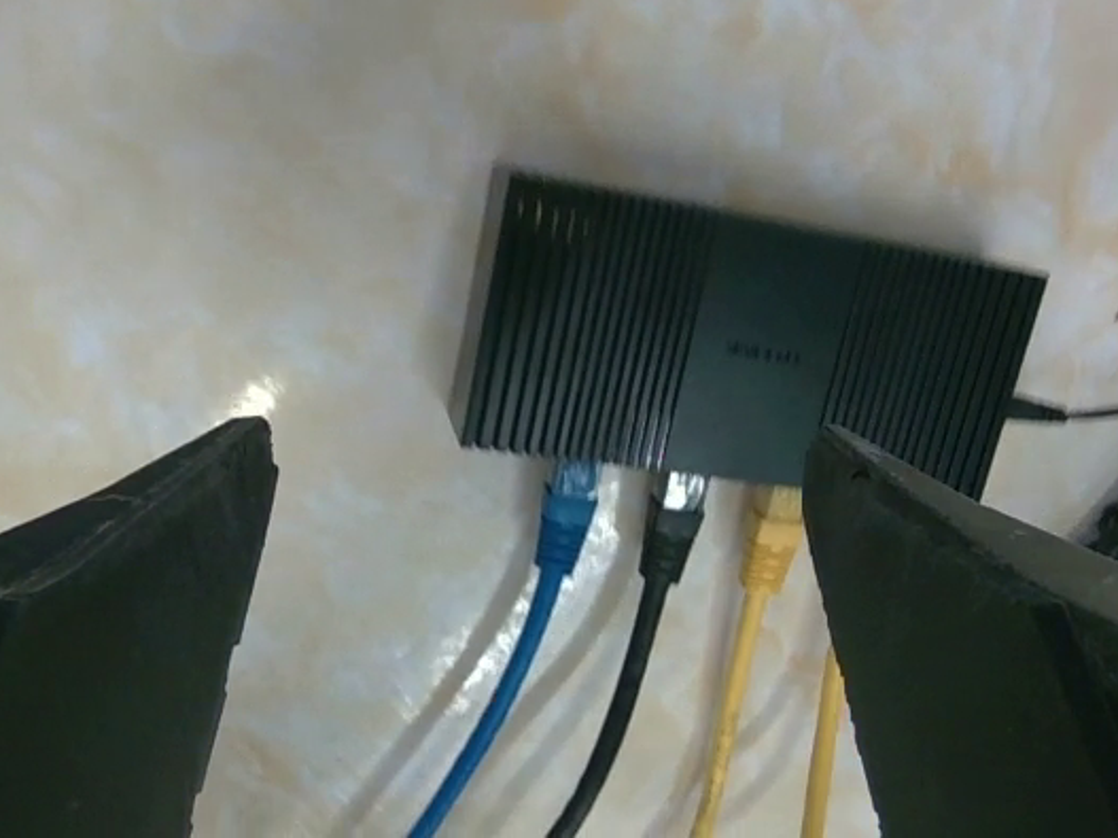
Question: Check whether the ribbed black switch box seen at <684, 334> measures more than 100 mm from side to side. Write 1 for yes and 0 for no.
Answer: 0

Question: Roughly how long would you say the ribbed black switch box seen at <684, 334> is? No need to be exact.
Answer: 14 cm

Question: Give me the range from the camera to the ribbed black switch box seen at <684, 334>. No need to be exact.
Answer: 22 cm

